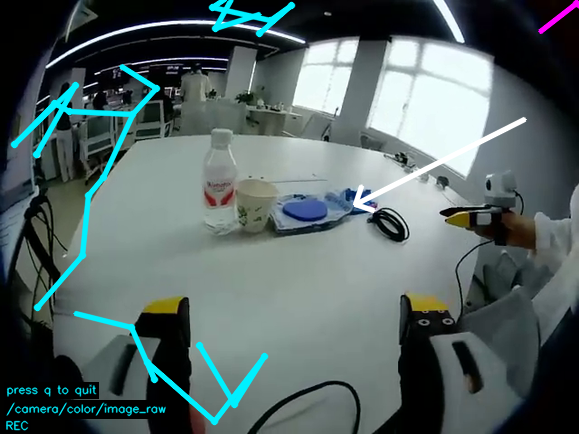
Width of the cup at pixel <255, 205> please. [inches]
Looks like 2.4 inches.
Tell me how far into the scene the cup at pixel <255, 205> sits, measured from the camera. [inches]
Approximately 11.9 inches.
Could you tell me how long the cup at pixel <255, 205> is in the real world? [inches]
I'd put the cup at pixel <255, 205> at 3.7 inches.
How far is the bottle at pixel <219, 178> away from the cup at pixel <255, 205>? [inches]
About 2.9 inches apart.
